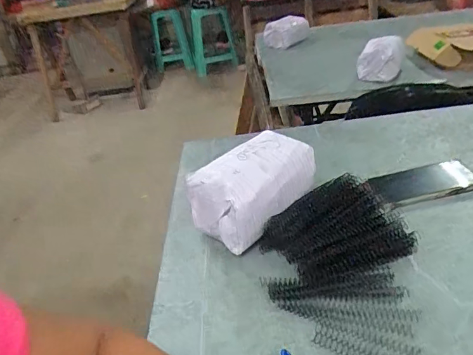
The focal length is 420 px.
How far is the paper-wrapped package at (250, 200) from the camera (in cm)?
62.4
